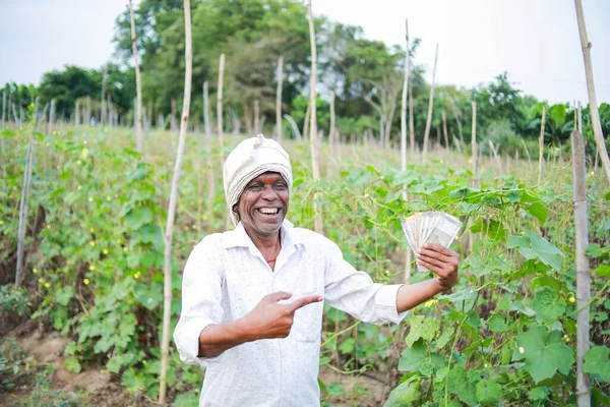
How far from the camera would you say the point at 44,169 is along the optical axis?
532 centimetres

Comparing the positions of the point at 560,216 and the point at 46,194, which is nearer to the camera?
the point at 560,216

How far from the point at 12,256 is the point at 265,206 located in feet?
13.1

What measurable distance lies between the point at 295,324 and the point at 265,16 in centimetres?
3005

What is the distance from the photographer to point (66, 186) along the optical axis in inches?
192

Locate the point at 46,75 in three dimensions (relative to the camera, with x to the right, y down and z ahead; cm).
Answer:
(-1246, -614, 2478)

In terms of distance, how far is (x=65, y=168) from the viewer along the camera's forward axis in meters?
4.56

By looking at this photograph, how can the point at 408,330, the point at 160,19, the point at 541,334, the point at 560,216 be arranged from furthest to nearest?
the point at 160,19, the point at 408,330, the point at 560,216, the point at 541,334

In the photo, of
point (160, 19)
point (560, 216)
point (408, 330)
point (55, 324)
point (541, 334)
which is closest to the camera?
point (541, 334)

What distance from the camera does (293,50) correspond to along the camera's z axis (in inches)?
1075

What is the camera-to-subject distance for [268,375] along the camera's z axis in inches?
65.7

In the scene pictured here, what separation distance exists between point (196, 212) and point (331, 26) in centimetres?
2355

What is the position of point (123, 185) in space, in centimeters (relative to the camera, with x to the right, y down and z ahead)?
(-131, -13, 371)

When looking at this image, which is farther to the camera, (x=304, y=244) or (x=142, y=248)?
(x=142, y=248)

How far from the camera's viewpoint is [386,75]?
71.7 feet

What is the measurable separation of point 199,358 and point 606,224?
152cm

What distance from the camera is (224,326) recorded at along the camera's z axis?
136 centimetres

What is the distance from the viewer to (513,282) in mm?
2293

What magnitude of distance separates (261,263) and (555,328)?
1.29 m

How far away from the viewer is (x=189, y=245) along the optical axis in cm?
481

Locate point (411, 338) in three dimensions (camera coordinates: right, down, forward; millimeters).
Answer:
(437, 554, 2115)

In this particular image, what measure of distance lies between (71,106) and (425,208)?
2488cm

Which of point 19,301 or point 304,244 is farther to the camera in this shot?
point 19,301
